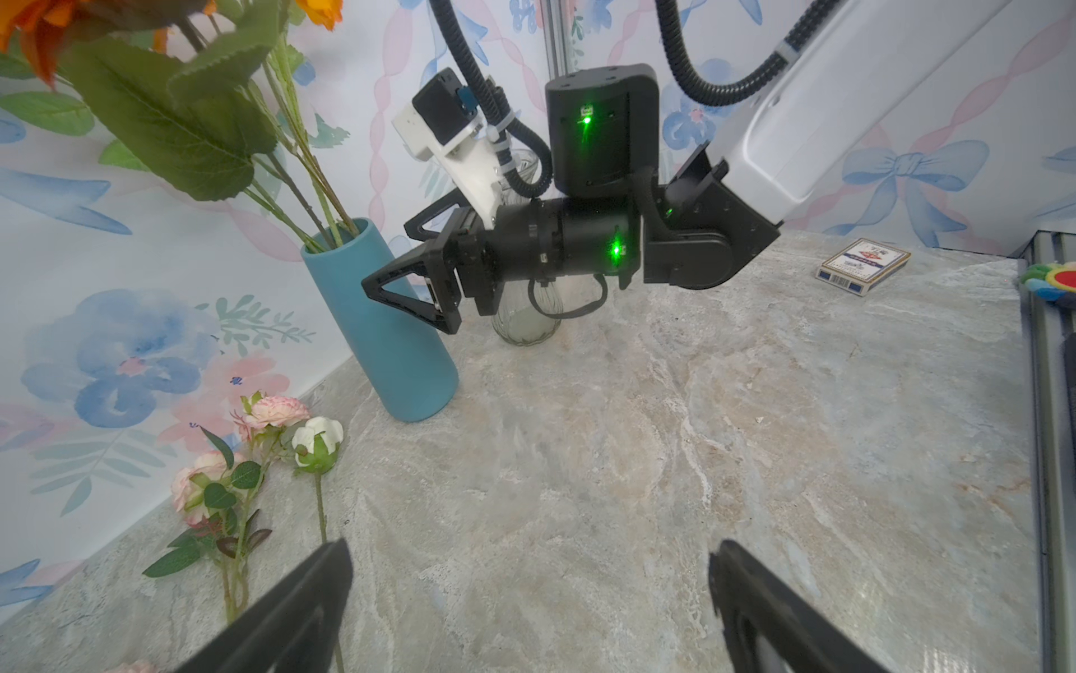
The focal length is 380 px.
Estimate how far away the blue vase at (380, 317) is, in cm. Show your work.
True size ≈ 20.8 cm
Endpoints: (340, 246), (435, 413)
Size in the image = √((435 − 340)² + (413 − 246)²) = 192 px
Distance from the camera = focal length × true size / size in the image = 380 × 20.8 / 192 = 41.2 cm
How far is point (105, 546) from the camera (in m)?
0.45
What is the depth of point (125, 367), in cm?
42.0
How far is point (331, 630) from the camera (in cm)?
8.5
